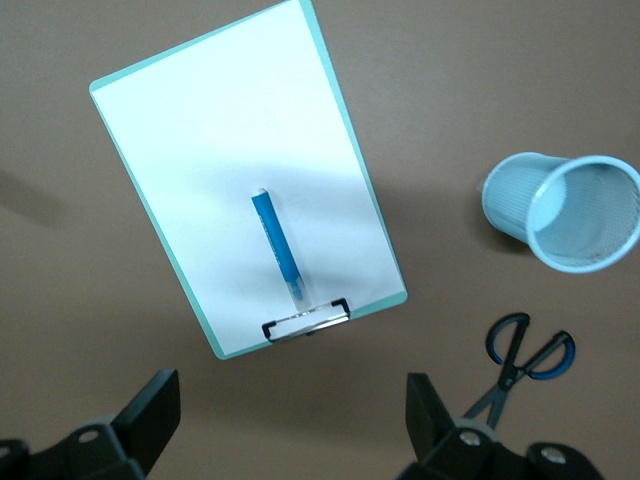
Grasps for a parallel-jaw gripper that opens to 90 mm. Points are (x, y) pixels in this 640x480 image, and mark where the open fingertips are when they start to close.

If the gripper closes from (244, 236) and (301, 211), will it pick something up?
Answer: Yes

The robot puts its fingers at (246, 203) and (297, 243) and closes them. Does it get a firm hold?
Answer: No

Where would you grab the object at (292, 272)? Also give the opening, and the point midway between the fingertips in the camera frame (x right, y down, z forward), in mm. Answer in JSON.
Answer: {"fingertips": [[265, 252], [299, 241]], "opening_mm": 38, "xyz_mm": [-41, 6, 395]}

